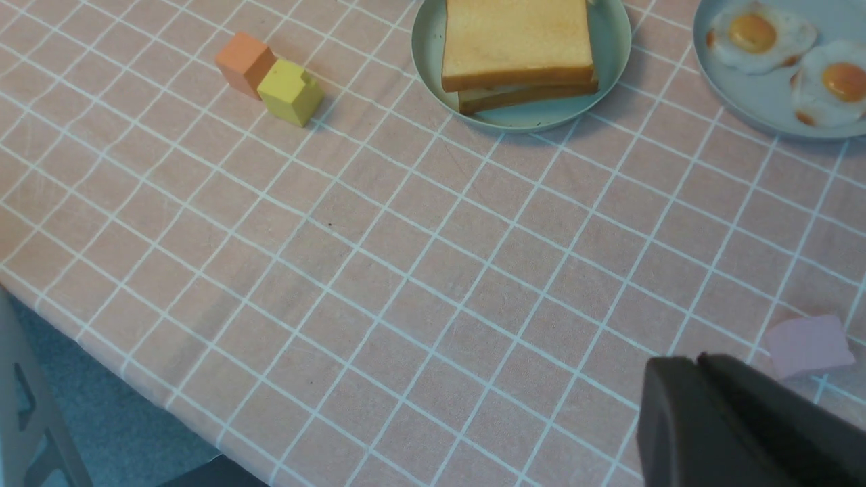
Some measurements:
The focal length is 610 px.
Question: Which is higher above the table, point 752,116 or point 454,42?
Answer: point 454,42

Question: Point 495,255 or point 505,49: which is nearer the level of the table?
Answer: point 495,255

